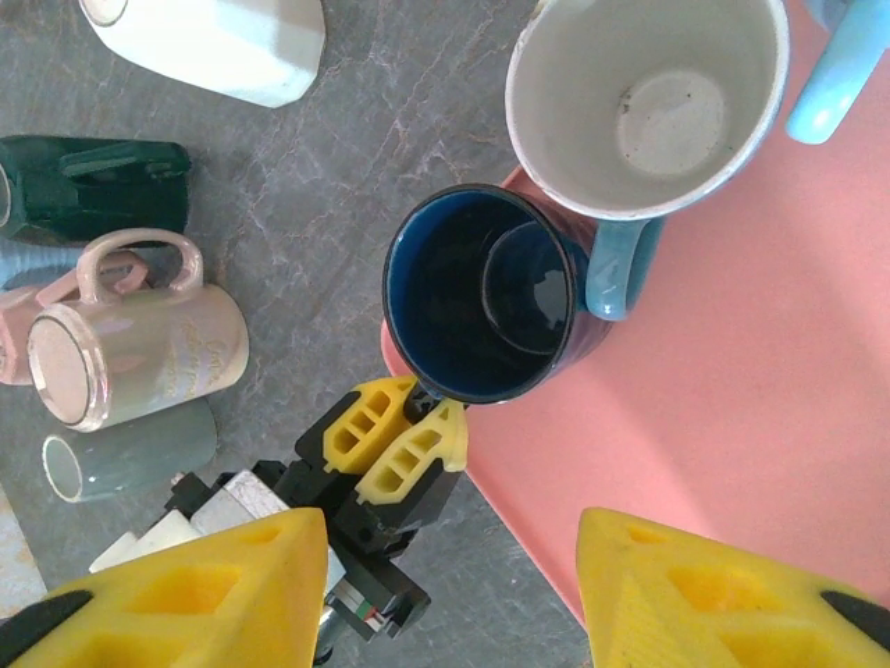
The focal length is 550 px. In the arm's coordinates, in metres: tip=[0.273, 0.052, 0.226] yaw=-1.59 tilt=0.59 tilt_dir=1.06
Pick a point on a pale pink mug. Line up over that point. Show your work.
Pale pink mug: pixel (22, 305)
Spot straight below the gripper: (664, 331)
Error right in the image ≈ -0.422 m
Error up in the image ≈ -0.003 m
Image right, in the arm's axes = (cos(yaw), sin(yaw)) = (cos(-1.59), sin(-1.59)) = (-0.019, -1.000)
Image up, in the arm's axes = (-sin(yaw), cos(yaw)) = (1.000, -0.019)
Move = error right × image right + error up × image up = -0.422 × (-0.019, -1.000) + (-0.003) × (1.000, -0.019) = (0.005, 0.422) m
Target = tip + move = (0.273, 0.052) + (0.005, 0.422) = (0.278, 0.474) m
Distance to move = √(0.005² + 0.422²) = 0.422 m
Already lined up (within 0.02 m)? 0.422 ≥ 0.02, so no
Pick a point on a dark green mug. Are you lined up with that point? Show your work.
Dark green mug: pixel (70, 188)
Spot straight below the gripper: (664, 331)
Error right in the image ≈ -0.358 m
Error up in the image ≈ 0.077 m
Image right, in the arm's axes = (cos(yaw), sin(yaw)) = (cos(-1.59), sin(-1.59)) = (-0.019, -1.000)
Image up, in the arm's axes = (-sin(yaw), cos(yaw)) = (1.000, -0.019)
Move = error right × image right + error up × image up = -0.358 × (-0.019, -1.000) + 0.077 × (1.000, -0.019) = (0.084, 0.357) m
Target = tip + move = (0.273, 0.052) + (0.084, 0.357) = (0.357, 0.409) m
Distance to move = √(0.084² + 0.357²) = 0.367 m
Lined up (within 0.02 m)? 0.367 ≥ 0.02, so no
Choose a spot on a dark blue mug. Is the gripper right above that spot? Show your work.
Dark blue mug: pixel (487, 312)
Spot straight below the gripper: (664, 331)
Error right in the image ≈ -0.085 m
Error up in the image ≈ 0.006 m
Image right, in the arm's axes = (cos(yaw), sin(yaw)) = (cos(-1.59), sin(-1.59)) = (-0.019, -1.000)
Image up, in the arm's axes = (-sin(yaw), cos(yaw)) = (1.000, -0.019)
Move = error right × image right + error up × image up = -0.085 × (-0.019, -1.000) + 0.006 × (1.000, -0.019) = (0.008, 0.085) m
Target = tip + move = (0.273, 0.052) + (0.008, 0.085) = (0.281, 0.137) m
Distance to move = √(0.008² + 0.085²) = 0.085 m
Lined up (within 0.02 m)? 0.085 ≥ 0.02, so no
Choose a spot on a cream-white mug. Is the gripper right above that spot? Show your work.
Cream-white mug: pixel (116, 358)
Spot straight below the gripper: (664, 331)
Error right in the image ≈ -0.299 m
Error up in the image ≈ -0.027 m
Image right, in the arm's axes = (cos(yaw), sin(yaw)) = (cos(-1.59), sin(-1.59)) = (-0.019, -1.000)
Image up, in the arm's axes = (-sin(yaw), cos(yaw)) = (1.000, -0.019)
Move = error right × image right + error up × image up = -0.299 × (-0.019, -1.000) + (-0.027) × (1.000, -0.019) = (-0.021, 0.300) m
Target = tip + move = (0.273, 0.052) + (-0.021, 0.300) = (0.252, 0.352) m
Distance to move = √((-0.021)² + 0.300²) = 0.301 m
Lined up (within 0.02 m)? 0.301 ≥ 0.02, so no
